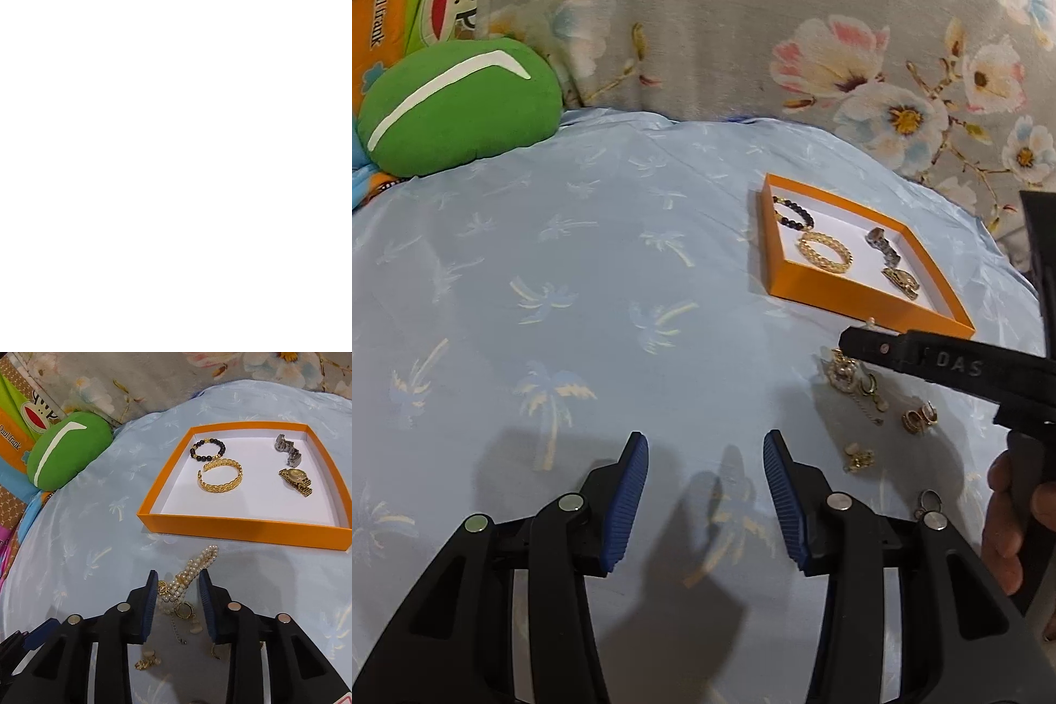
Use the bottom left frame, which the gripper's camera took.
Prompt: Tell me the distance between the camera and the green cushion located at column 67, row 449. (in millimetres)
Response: 427mm.

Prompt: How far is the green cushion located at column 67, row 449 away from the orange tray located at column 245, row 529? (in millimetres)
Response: 578mm.

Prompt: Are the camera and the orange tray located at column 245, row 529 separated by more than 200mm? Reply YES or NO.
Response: NO.

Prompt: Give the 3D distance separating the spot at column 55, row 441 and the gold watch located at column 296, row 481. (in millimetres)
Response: 664mm.

